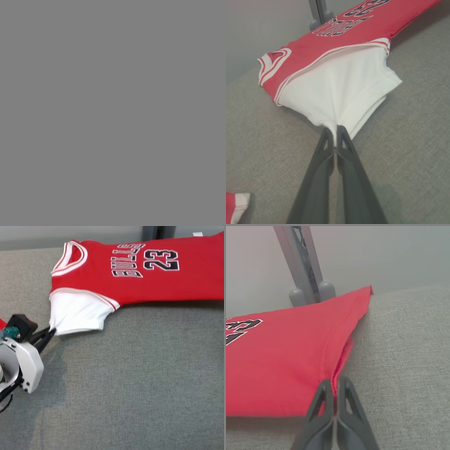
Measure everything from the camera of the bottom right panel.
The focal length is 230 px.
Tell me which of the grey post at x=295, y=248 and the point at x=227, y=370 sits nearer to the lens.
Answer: The point at x=227, y=370
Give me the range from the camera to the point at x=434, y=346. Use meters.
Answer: 0.211 m
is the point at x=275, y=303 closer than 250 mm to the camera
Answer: No
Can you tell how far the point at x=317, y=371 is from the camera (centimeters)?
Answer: 16.4 cm
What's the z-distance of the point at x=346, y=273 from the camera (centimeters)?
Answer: 56.5 cm
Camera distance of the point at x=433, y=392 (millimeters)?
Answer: 176 mm
